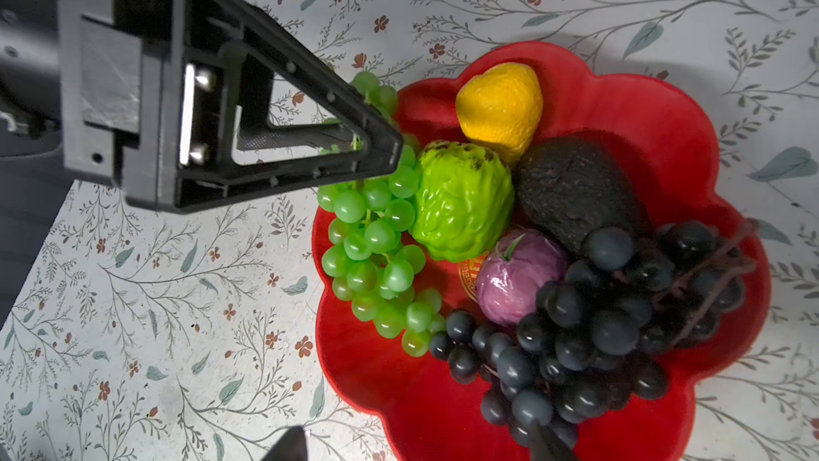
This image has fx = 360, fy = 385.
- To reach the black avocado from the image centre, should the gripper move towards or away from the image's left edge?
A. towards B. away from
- B
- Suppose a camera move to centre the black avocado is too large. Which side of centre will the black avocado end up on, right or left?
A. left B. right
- A
